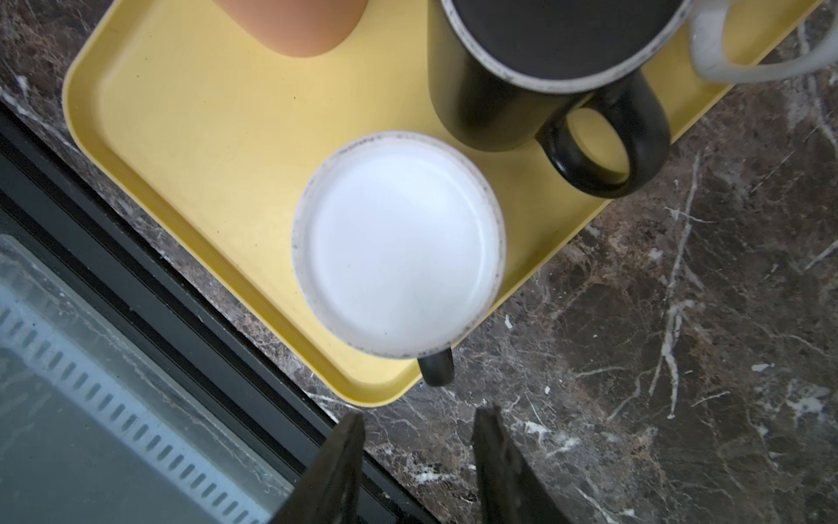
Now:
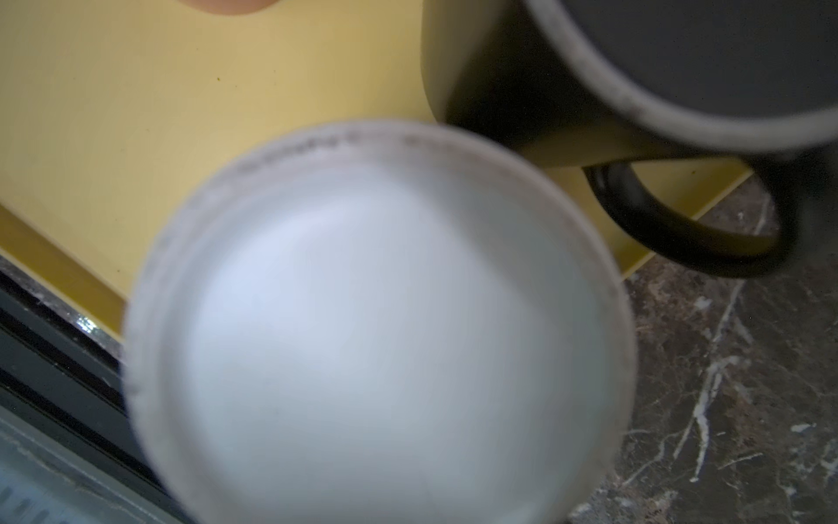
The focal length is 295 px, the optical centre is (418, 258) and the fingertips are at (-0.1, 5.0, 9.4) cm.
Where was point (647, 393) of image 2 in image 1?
[618, 333]
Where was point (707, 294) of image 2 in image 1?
[658, 246]
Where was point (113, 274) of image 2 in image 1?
[215, 234]
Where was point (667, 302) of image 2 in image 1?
[626, 253]
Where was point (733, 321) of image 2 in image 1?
[683, 269]
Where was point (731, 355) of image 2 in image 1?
[686, 299]
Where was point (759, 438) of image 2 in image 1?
[723, 376]
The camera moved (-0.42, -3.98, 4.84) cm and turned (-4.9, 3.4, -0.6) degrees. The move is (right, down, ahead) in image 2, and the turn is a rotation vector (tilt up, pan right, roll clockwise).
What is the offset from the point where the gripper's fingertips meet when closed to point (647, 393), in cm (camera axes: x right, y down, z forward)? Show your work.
In image 1: (618, 333)
Lens distortion: small
Corrected for the turn = (618, 333) rotated by (4.9, -3.4, 0.6) degrees = (590, 306)
Shift in y = 306 - 393 = -87 px
Pixels from centre = 306 - 258 = 48 px
Depth = (focal length * move down - pixels from centre * move ahead) / shift = (295 * (-3.98) - 48 * 4.84) / (-87) = (-1174.1 - 232.32) / (-87) = -1406.42 / (-87) = 16.2 cm
Right of the camera: about 12.6 cm
Down from the camera: about 7.0 cm
From the fingertips = (right, down, depth) - fingertips = (12.6, 7.0, 16.2) - (-0.1, 5.0, 9.4) = (12.7, 2.0, 6.8) cm
Is that point where the fingertips would close? no
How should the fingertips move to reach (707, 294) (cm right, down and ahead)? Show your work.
In image 1: (658, 246)
Lens distortion: small
Corrected for the turn = (658, 246) rotated by (4.9, -3.4, 0.6) degrees = (632, 224)
Shift in x = 632 - 707 = -75 px
Pixels from centre = 632 - 418 = 214 px
Depth = (focal length * move right - pixels from centre * move ahead) / shift = (295 * (-0.42) - 214 * 4.84) / (-75) = (-123.9 - 1035.76) / (-75) = -1159.66 / (-75) = 15.5 cm
Right of the camera = (x - centre x) * depth / focal length = (707 - 418) * 15.5 / 295 = 15.2 cm
Down from the camera = (y - centre y) * depth / focal length = (294 - 258) * 15.5 / 295 = 1.9 cm
From the fingertips = (right, down, depth) - fingertips = (15.2, 1.9, 15.5) - (-0.1, 5.0, 9.4) = (15.3, -3.1, 6.1) cm
Is that point where the fingertips would close? no
